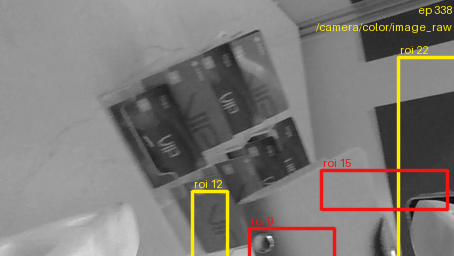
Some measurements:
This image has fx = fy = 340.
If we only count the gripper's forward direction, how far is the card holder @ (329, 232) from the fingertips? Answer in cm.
2.6
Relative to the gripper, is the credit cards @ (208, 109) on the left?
Yes
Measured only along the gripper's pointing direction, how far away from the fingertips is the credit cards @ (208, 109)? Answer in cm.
20.8
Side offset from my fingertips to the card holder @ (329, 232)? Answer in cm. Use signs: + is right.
+2.2
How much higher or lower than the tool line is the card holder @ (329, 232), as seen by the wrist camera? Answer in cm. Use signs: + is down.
+3.4
